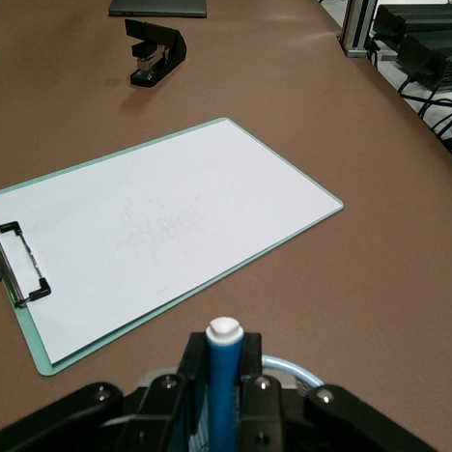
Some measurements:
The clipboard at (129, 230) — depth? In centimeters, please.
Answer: 35.1cm
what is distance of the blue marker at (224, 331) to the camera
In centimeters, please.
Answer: 14.4cm
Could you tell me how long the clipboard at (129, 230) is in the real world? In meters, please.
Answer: 0.311m
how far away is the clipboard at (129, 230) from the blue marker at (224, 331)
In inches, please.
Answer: 9.2in
